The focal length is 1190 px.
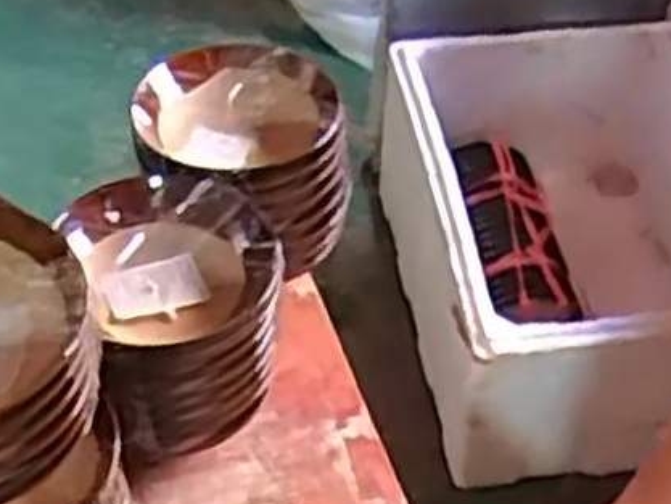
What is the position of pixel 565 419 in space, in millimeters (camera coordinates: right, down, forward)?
(283, 206, 1467)

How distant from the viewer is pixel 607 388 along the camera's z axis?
1.432 m

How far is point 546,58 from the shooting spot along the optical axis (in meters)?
1.787

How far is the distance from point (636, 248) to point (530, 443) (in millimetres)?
543

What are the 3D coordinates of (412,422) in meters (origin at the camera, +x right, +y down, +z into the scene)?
(0.114, 0.253, 1.755)

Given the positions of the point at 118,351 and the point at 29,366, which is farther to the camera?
the point at 118,351

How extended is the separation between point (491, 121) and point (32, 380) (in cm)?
122.8

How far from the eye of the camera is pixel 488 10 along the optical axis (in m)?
1.804

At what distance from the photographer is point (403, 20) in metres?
1.796

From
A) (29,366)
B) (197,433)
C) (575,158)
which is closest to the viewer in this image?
(29,366)

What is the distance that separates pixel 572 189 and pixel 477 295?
50.5 centimetres

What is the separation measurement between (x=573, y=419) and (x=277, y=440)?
2.118ft

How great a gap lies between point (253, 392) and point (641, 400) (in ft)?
2.448

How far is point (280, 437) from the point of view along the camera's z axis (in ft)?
3.048

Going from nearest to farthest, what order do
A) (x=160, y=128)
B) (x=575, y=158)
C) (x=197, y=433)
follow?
(x=197, y=433), (x=160, y=128), (x=575, y=158)

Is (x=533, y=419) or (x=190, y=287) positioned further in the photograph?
(x=533, y=419)

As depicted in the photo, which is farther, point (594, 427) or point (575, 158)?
point (575, 158)

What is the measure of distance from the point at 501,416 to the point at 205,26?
55.57 inches

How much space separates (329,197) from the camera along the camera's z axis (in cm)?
93.1

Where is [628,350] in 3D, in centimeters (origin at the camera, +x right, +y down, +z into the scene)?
(33.9, 11.4, 138.6)

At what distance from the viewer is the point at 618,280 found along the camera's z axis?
191.3 cm

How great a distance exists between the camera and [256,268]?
2.664 feet

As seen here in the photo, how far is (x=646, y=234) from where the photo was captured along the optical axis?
192.5cm
